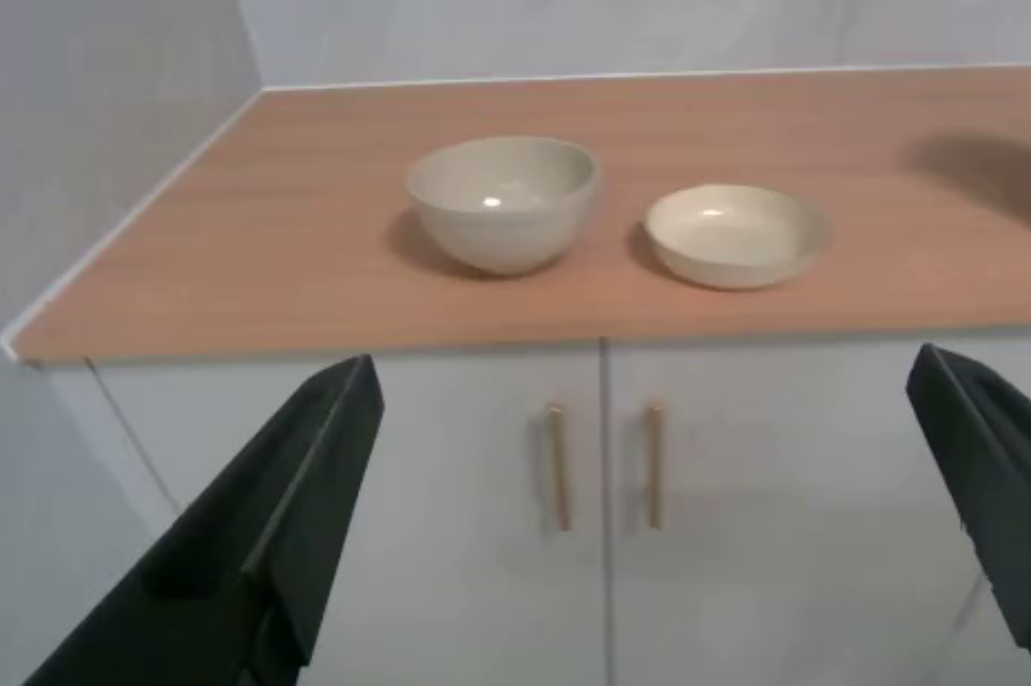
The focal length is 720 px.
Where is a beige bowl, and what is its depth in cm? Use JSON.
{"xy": [501, 189], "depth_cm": 58.2}
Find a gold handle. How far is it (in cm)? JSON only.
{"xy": [556, 408], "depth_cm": 55.2}
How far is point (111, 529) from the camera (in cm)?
57.7
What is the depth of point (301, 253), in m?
0.562
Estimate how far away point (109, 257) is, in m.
0.557
